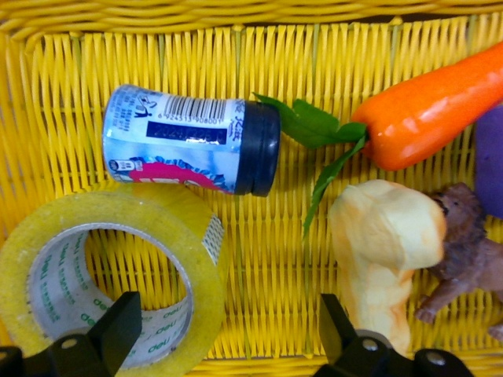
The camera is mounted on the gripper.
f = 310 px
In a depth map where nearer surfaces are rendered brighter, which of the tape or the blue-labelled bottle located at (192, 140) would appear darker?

the tape

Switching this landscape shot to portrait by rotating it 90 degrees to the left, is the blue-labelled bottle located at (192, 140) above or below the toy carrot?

below

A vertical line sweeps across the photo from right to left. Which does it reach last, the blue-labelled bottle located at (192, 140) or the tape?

the tape

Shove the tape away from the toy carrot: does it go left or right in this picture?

left

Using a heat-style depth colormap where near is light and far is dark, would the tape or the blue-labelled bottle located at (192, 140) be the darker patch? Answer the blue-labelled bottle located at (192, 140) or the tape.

the tape

